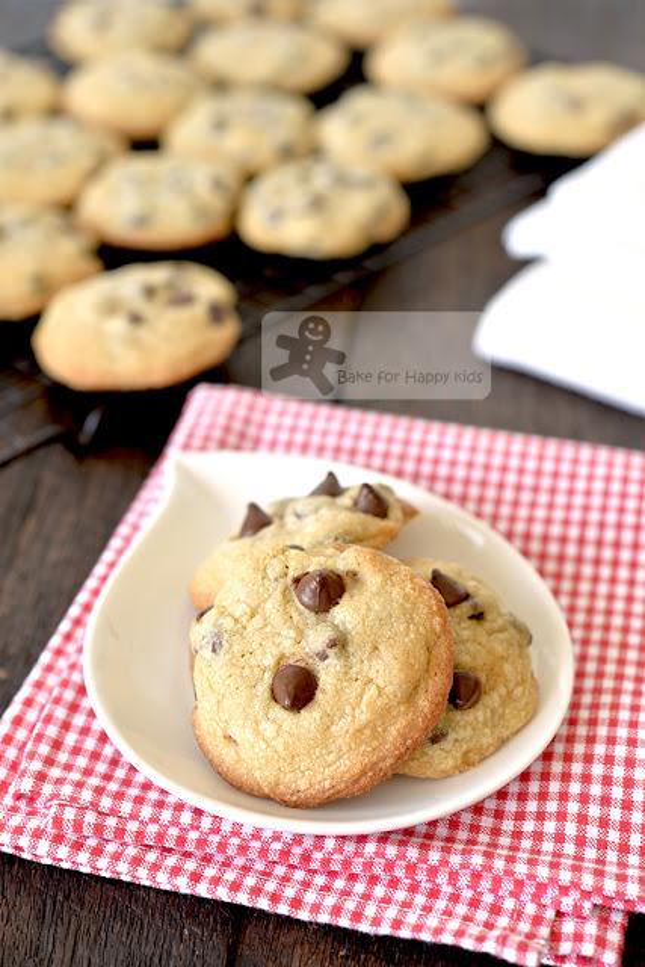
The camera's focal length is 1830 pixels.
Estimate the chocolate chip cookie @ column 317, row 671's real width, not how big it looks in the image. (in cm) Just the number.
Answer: 7.2
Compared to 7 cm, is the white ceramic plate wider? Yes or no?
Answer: Yes.
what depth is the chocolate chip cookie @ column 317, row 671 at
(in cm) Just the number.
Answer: 47.1
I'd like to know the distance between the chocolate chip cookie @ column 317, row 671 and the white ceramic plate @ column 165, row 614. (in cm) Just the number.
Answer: 7.1
